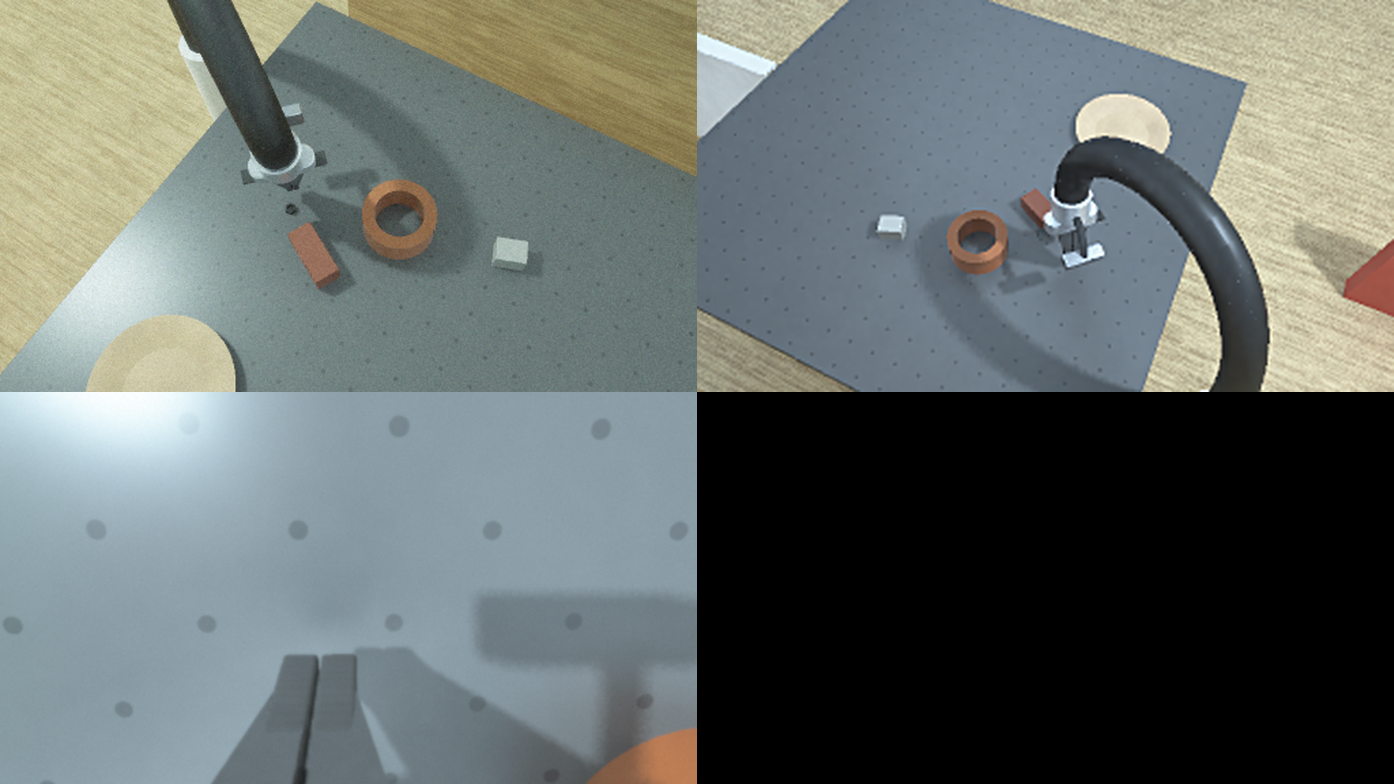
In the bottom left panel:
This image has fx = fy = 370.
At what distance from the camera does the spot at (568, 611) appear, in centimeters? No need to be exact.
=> 13 cm.
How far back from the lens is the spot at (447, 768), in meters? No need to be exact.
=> 0.15 m.
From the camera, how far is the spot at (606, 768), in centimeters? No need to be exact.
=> 15 cm.
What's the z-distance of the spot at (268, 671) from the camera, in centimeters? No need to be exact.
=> 14 cm.
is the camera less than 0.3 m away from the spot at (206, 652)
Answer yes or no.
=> Yes.
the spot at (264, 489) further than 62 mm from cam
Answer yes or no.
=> Yes.
